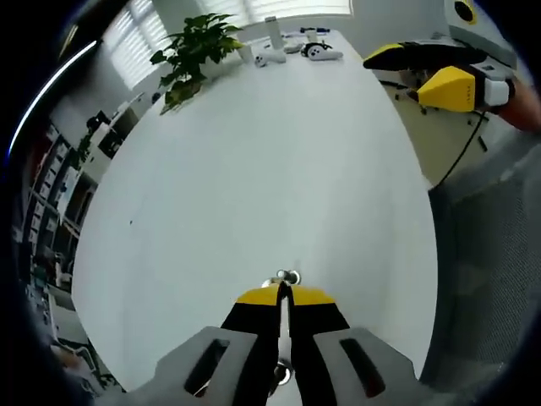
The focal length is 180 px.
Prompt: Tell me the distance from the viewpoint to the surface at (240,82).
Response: around 51.8 cm

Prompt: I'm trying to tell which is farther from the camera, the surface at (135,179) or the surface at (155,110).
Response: the surface at (155,110)

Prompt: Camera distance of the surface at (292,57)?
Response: around 57.8 cm

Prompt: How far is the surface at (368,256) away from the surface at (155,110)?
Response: around 111.3 cm

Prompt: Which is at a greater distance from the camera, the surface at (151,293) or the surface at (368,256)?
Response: the surface at (151,293)

